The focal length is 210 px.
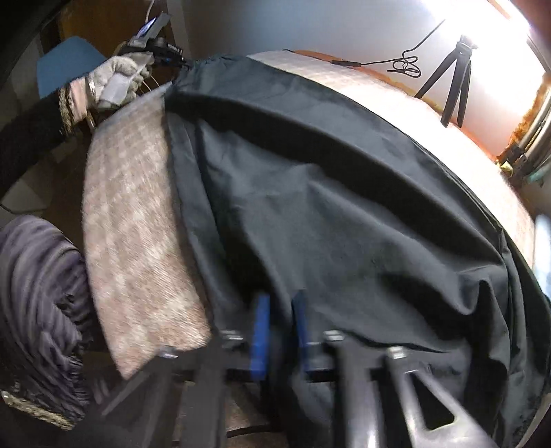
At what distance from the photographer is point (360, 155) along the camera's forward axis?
15.2 centimetres

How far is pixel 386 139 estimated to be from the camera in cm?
18.5

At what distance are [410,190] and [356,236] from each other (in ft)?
0.213

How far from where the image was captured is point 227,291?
0.121 metres

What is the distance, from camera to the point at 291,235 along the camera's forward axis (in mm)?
132

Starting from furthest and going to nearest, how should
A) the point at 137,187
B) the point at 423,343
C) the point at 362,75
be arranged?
the point at 362,75, the point at 137,187, the point at 423,343

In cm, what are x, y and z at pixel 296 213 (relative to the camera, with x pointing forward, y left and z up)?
(13.9, -1.3, 1.6)

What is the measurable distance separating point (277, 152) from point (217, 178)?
2.20 inches

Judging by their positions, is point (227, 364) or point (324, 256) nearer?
point (227, 364)

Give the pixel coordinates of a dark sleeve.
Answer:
[28, 133]

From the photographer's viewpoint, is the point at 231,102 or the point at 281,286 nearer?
the point at 281,286

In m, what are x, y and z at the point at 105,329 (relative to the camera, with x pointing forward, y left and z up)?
(0.115, 0.137, -0.074)

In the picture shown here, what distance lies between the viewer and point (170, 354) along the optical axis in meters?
0.063

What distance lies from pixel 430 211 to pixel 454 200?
5.3cm

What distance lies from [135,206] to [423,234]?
250 mm

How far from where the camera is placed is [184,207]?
0.492 feet

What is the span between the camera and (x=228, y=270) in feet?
0.420

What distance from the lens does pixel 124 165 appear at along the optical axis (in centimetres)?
20.1
